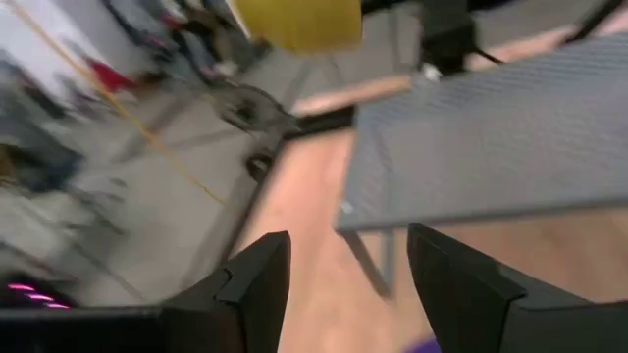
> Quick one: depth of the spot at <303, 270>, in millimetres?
444 mm
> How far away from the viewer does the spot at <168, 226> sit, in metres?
2.42 m
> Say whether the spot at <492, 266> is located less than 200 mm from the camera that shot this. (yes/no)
Yes
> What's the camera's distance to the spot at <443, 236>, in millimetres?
92 mm
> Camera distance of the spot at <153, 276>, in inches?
80 in
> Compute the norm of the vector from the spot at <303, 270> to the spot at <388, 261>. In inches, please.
5 in
